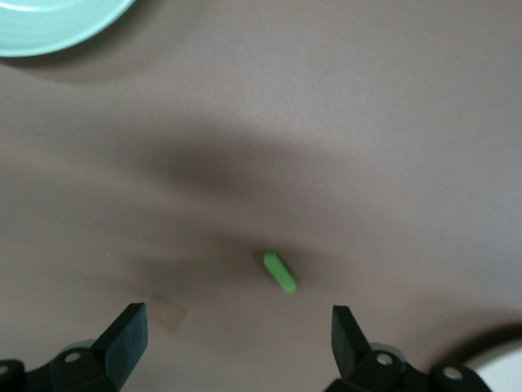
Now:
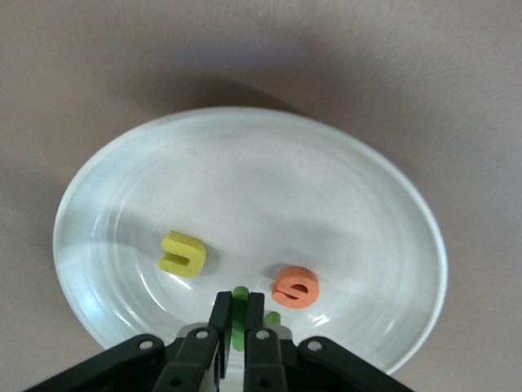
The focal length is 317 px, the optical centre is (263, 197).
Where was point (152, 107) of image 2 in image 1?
[467, 328]
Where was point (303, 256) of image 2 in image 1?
out of view
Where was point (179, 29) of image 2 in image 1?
[491, 287]
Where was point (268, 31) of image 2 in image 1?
out of view
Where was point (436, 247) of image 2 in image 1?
out of view
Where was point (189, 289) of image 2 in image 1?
out of view
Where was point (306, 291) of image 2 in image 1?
out of view
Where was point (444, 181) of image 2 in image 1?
out of view
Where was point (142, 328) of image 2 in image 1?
out of view
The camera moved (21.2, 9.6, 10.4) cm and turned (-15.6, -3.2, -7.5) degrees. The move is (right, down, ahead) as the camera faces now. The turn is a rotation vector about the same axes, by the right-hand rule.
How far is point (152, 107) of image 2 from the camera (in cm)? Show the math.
Match in image 1: (467, 328)
Lens distortion: small
With the camera's turn undone = (467, 328) rotated by (15.6, 3.2, 7.5) degrees = (462, 263)
Parallax in x = 462 - 152 = 310 px
Pixels from centre = 462 - 263 = 199 px
Depth = (focal length × move right - pixels from centre × move ahead) / parallax = (317 × 21.2 - 199 × 10.4) / 310 = (6720.4 - 2069.6) / 310 = 4650.8 / 310 = 15.0 cm
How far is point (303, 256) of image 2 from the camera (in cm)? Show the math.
Match in image 1: out of view, so can't triangulate
Depth ≈ 17.6 cm
